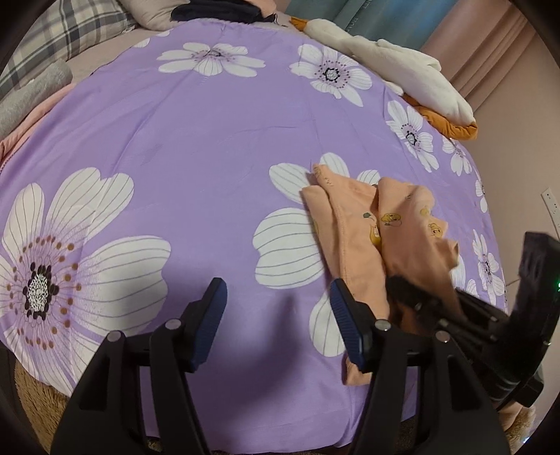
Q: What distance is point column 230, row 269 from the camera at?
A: 0.161 metres, roughly.
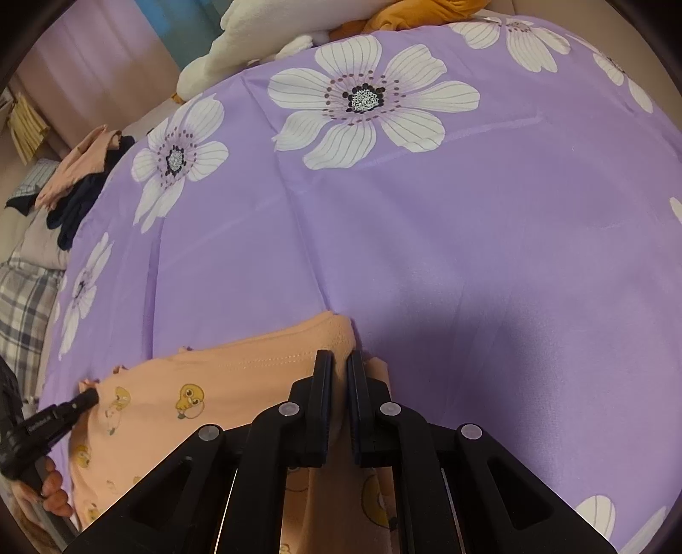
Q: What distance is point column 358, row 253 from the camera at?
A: 0.146 metres, roughly.
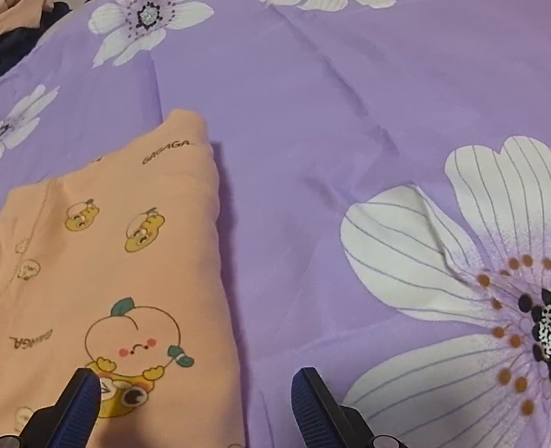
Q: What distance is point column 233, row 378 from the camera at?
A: 0.128 metres, roughly.
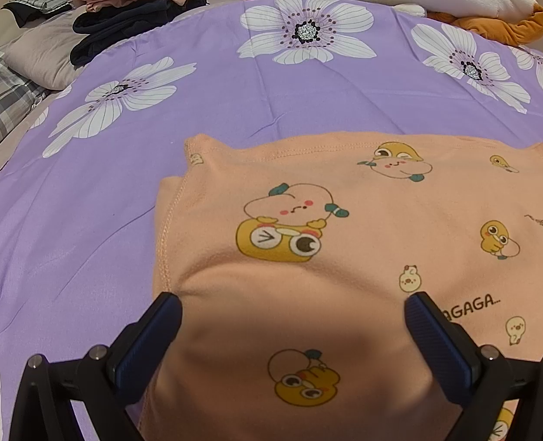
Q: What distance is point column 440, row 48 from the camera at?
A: 0.325 metres, roughly.
